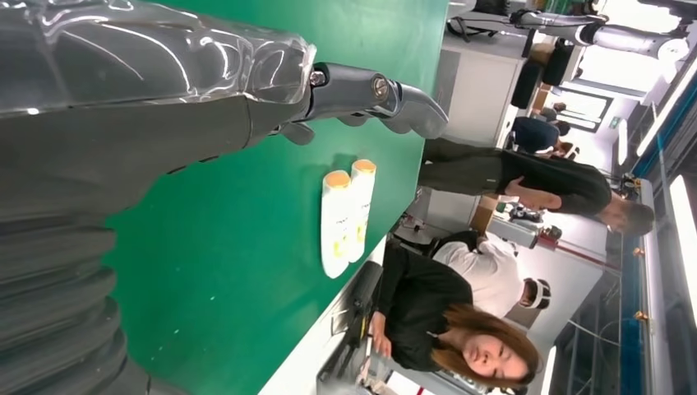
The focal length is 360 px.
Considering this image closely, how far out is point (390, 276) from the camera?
102.6 cm

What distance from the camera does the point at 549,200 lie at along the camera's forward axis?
1.61 m

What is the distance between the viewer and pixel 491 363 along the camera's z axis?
0.96 metres
